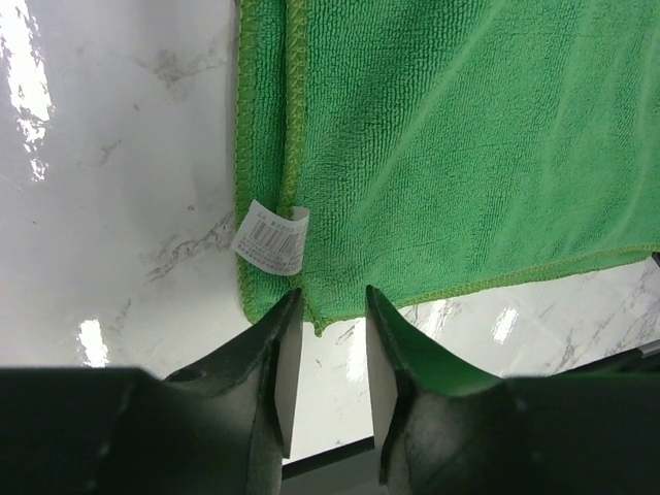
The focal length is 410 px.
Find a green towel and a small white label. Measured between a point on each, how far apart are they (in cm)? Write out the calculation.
Green towel: at (466, 149), depth: about 15.7 cm
Small white label: at (269, 241), depth: about 13.8 cm
Offset across the image: about 8.2 cm
Depth offset = 15.7 - 13.8 = 1.9 cm
Straight-line distance = sqrt(offset across the image^2 + depth offset^2) = sqrt(8.2^2 + 1.9^2) = 8.4 cm
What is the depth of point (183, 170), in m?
0.12
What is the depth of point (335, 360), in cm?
19.9
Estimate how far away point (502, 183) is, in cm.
17.3
